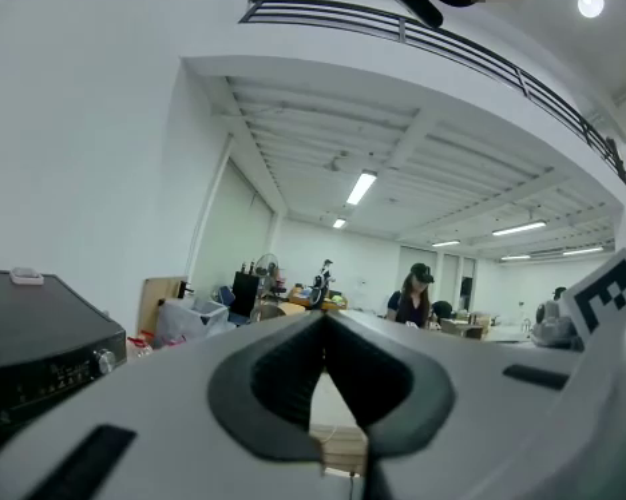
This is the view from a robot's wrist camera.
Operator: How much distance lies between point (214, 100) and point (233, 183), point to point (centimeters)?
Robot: Around 144.2 cm, point to point.
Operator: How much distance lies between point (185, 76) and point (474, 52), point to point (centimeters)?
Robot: Around 260.0 cm, point to point.
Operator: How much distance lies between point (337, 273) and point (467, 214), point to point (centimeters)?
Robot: Around 363.3 cm, point to point.
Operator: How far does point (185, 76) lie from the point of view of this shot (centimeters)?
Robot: It's roughly 106.2 cm from the lens.
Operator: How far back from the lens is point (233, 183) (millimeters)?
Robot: 2847 mm from the camera.
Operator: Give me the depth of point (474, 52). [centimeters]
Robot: That's 100.5 cm.
